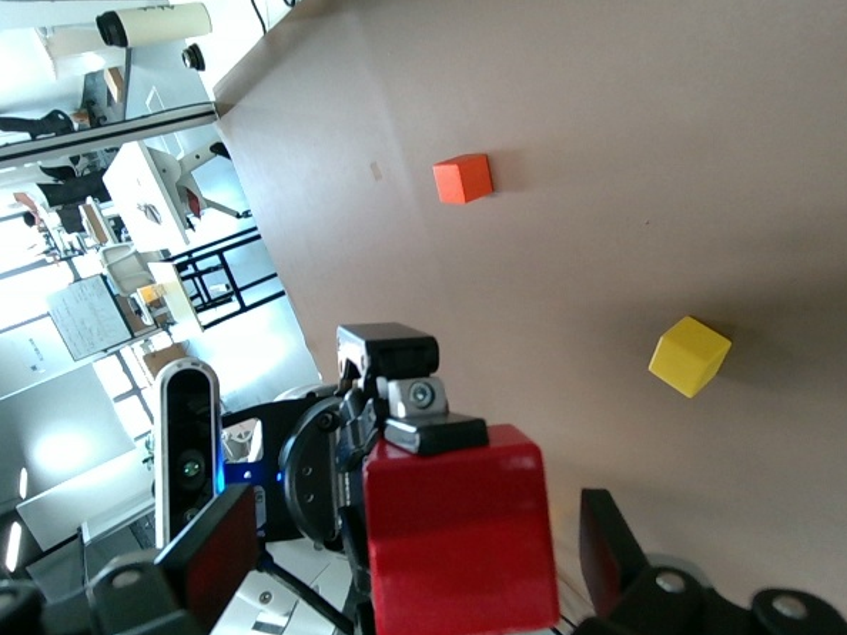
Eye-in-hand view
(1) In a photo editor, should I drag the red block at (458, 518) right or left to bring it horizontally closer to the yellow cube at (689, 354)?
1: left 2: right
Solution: 2: right
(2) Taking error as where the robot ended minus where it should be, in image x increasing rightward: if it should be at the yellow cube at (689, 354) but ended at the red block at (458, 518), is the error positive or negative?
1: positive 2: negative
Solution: 2: negative
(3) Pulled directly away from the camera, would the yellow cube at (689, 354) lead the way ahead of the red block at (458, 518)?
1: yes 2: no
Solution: 1: yes
